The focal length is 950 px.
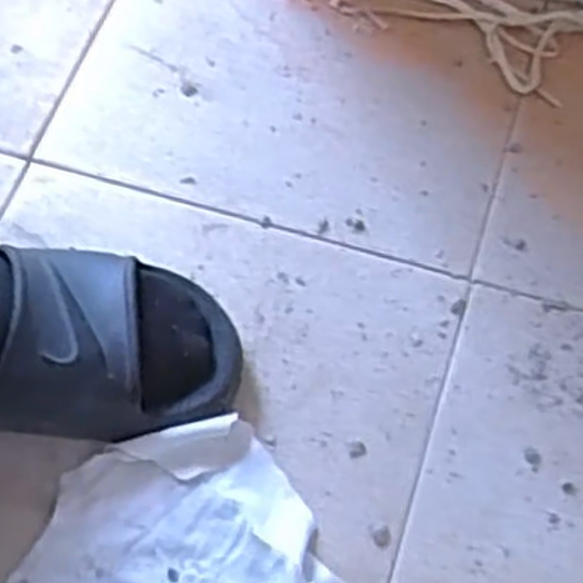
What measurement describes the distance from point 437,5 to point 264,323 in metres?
0.299

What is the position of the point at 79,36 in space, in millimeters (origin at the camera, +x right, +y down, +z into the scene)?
(-153, -185, 720)

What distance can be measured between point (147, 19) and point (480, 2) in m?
0.249

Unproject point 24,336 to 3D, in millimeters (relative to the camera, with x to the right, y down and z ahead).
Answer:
(-140, 24, 515)

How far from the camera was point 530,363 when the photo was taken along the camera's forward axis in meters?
0.576

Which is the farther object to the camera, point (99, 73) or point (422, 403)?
point (99, 73)

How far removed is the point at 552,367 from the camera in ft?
1.881

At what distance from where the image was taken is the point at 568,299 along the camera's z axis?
598 millimetres

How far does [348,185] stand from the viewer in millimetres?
642

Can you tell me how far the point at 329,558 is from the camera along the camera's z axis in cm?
51.5

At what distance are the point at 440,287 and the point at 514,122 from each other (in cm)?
14.8

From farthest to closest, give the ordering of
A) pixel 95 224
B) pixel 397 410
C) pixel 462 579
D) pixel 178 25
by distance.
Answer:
pixel 178 25, pixel 95 224, pixel 397 410, pixel 462 579

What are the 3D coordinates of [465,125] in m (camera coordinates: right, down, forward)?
(0.123, -0.117, 0.667)

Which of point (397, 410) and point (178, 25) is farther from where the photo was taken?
point (178, 25)

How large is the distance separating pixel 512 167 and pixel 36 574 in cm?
39.9

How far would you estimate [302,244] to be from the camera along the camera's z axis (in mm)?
621

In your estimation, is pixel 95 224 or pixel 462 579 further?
pixel 95 224

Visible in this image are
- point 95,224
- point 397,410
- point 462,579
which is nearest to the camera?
point 462,579

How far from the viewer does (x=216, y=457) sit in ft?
1.782

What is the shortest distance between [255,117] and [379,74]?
0.322 ft

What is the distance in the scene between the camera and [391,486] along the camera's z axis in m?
0.540

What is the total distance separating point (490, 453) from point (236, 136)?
0.281 m

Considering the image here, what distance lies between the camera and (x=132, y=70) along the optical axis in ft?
2.293
